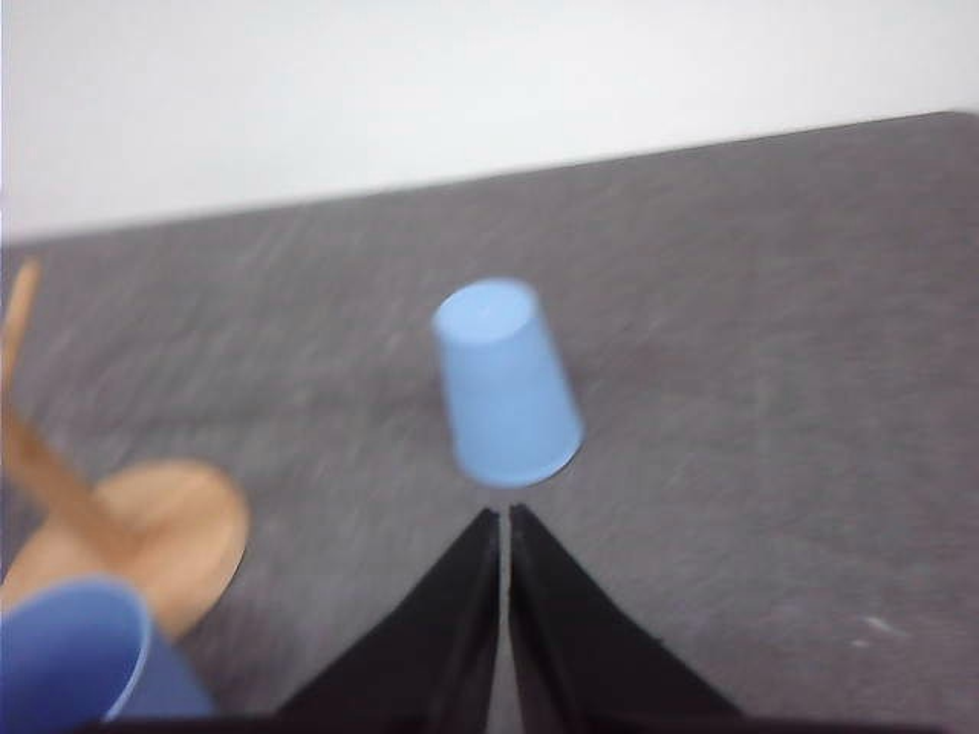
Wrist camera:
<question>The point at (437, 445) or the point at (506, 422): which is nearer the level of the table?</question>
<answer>The point at (437, 445).</answer>
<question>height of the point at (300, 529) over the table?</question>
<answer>Roughly 0 mm.</answer>
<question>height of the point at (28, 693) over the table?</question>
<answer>Roughly 75 mm.</answer>
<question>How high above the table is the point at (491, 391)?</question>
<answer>Roughly 72 mm.</answer>
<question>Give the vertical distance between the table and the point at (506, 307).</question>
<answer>Roughly 107 mm.</answer>
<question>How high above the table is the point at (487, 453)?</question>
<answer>Roughly 24 mm.</answer>
